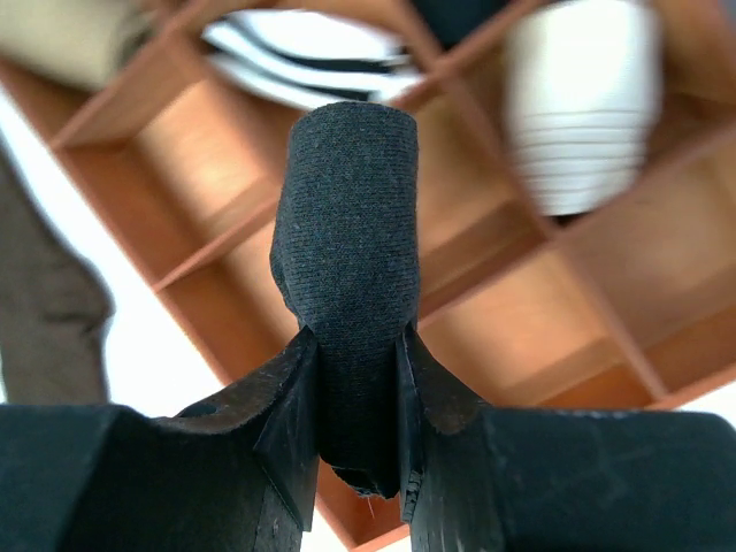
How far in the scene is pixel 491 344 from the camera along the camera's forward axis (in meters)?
0.239

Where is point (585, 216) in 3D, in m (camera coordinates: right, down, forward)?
(0.083, -0.023, 0.179)

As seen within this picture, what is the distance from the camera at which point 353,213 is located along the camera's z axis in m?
0.113

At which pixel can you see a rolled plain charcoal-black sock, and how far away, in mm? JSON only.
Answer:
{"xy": [345, 242], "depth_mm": 112}

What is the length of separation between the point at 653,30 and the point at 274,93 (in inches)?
6.20

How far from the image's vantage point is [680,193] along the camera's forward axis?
20.7 centimetres

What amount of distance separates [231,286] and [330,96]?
0.120 metres

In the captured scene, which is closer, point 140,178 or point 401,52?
point 401,52

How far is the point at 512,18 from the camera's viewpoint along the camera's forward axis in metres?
0.167

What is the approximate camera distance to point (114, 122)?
0.729 ft

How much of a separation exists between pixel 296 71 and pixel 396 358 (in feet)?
0.467

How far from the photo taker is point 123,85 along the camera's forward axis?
0.202 metres

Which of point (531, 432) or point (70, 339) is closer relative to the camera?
point (531, 432)

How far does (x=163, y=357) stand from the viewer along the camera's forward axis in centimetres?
28.2

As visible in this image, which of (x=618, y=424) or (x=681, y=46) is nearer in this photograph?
(x=618, y=424)

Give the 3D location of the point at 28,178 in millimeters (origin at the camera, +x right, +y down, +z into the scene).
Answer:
(-210, -57, 268)

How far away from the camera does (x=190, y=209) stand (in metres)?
0.254

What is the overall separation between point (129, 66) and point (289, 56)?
71 mm

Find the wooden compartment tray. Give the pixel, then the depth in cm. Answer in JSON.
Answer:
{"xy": [219, 138], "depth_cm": 24.1}
